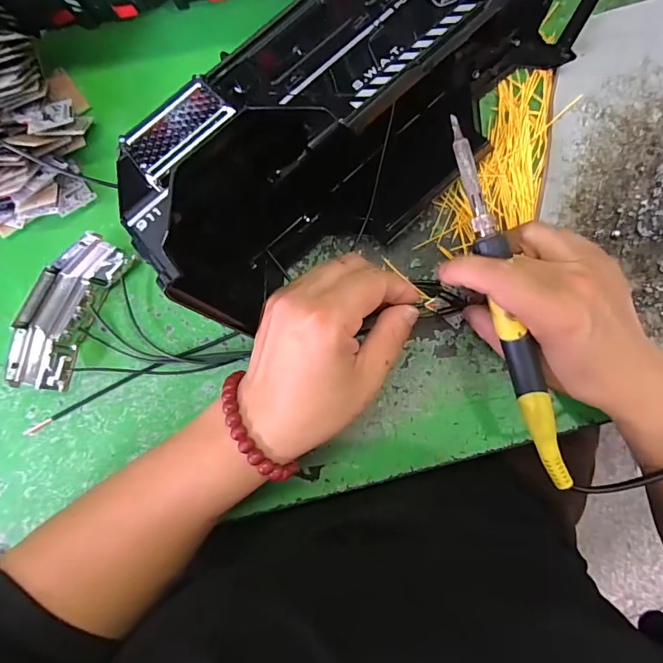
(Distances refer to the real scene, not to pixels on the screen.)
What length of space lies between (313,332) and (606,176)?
230 mm

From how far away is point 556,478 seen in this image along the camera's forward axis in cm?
25.3

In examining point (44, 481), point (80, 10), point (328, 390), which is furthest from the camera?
point (44, 481)

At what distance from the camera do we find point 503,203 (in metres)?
0.292

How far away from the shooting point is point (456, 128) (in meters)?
0.234

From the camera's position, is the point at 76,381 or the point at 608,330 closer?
the point at 608,330

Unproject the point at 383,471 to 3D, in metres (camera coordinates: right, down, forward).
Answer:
(0.037, 0.091, 0.308)

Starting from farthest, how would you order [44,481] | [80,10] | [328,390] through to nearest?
[44,481]
[80,10]
[328,390]

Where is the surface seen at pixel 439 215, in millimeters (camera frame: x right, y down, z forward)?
(75, -81, 296)

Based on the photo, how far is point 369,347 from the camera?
24.3cm

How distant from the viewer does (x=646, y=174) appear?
0.908 ft

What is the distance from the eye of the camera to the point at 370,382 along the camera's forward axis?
9.43 inches

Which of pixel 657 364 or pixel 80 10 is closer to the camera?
pixel 657 364

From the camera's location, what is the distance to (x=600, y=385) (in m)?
0.238

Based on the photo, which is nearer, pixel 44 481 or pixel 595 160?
pixel 595 160

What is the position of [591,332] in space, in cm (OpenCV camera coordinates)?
(13.6, 0.0, 22.4)

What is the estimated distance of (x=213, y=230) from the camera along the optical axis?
271 mm

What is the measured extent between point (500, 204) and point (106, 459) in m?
0.310

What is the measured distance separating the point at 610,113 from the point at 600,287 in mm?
138

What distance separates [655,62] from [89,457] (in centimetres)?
46.1

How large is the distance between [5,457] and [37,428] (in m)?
0.028

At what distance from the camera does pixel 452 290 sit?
0.298 meters

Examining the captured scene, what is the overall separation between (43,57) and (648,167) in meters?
0.417
